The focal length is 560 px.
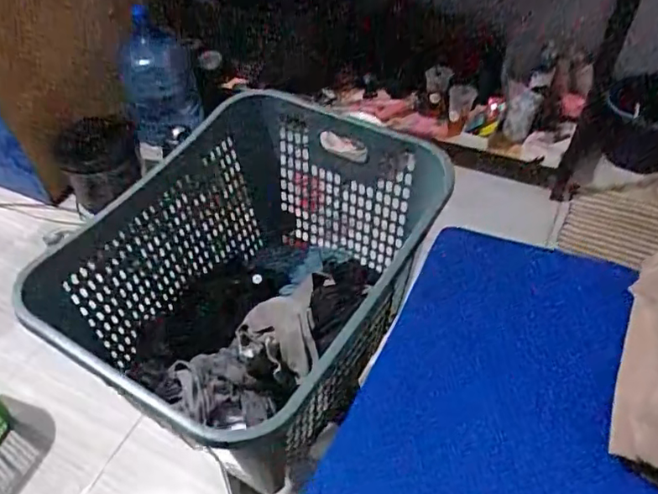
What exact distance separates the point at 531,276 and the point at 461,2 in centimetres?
127.3

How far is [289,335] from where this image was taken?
2.771 feet

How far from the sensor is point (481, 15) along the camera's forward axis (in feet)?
5.808

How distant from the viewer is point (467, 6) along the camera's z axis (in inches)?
68.87

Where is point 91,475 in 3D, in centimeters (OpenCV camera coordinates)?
(-60.4, 58.0, 139.0)

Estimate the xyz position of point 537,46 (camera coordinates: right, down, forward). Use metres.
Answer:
(0.651, -0.625, 1.813)

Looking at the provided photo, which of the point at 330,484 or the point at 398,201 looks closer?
the point at 330,484

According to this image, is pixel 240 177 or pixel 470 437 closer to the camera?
pixel 470 437

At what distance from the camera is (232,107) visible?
1.028 m

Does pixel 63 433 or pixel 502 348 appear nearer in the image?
pixel 502 348

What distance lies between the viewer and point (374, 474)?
66.7cm

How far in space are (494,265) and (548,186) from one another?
1321 mm

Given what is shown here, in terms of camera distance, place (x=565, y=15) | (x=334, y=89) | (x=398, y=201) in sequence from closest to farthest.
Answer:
(x=398, y=201) → (x=565, y=15) → (x=334, y=89)

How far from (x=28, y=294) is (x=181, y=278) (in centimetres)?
27.9

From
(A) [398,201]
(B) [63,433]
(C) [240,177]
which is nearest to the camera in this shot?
(A) [398,201]

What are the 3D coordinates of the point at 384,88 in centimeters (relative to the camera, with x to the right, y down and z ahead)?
(19.8, -56.4, 204.5)

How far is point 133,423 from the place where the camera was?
1.440 m

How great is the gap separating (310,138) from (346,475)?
0.600m

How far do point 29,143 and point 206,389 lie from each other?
4.757 feet

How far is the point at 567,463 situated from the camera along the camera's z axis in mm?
641

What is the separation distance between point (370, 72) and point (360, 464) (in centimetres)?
162.7

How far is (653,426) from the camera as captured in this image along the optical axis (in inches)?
21.76

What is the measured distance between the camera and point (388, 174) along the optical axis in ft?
3.212
